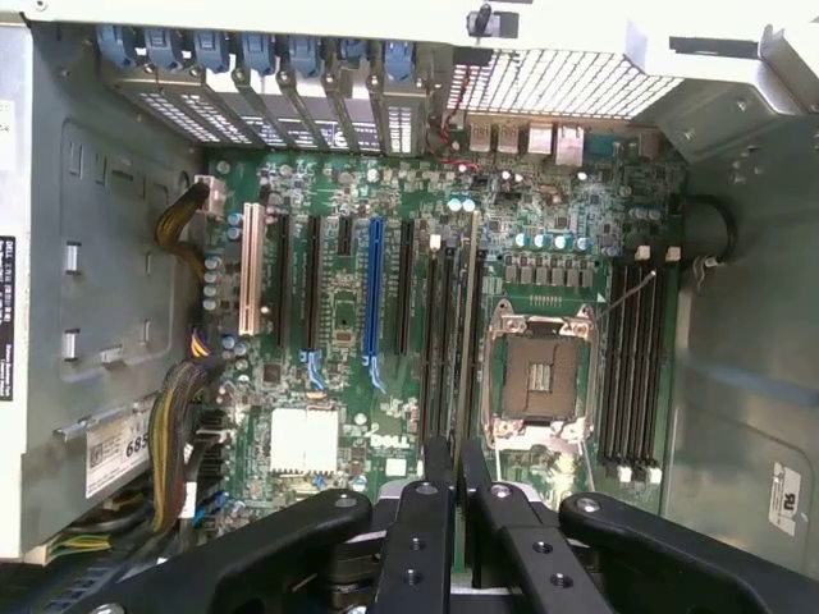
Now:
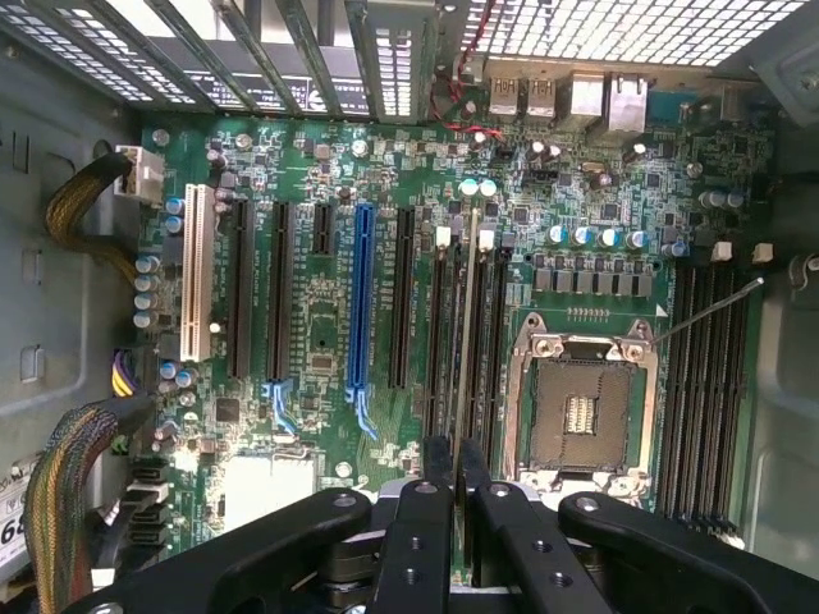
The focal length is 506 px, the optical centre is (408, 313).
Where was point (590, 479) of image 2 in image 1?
[548, 425]
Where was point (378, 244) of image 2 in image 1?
[386, 248]
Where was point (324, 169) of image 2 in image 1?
[346, 191]
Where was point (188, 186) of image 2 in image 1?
[246, 204]
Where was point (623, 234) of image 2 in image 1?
[572, 240]
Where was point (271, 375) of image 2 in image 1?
[307, 345]
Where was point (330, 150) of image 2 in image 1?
[351, 177]
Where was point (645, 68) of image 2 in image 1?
[581, 120]
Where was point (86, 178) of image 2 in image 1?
[186, 202]
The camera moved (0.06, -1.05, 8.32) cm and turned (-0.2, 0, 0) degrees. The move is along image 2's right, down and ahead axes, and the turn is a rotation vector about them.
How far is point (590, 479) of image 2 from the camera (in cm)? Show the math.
Match in image 1: (548, 425)
Lens distortion: small
With the camera's turn undone = (548, 425) rotated by (0.2, 0, 0) degrees = (548, 423)
Parallax in y = 423 − 479 = -56 px
Pixels from centre = 423 − 313 = 110 px
Depth = (focal length × move down − pixels from centre × move ahead) / parallax = (506 × (-1.05) − 110 × 8.32) / (-56) = (-531.3 − 915.2) / (-56) = -1446.5 / (-56) = 25.8 cm
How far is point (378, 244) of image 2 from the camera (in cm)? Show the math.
Match in image 1: (386, 248)
Lens distortion: small
With the camera's turn undone = (386, 248) rotated by (0.2, 0, 0) degrees = (386, 246)
Parallax in x = 386 − 378 = 8 px, too small to triangulate
Estimated depth ≈ 25.4 cm
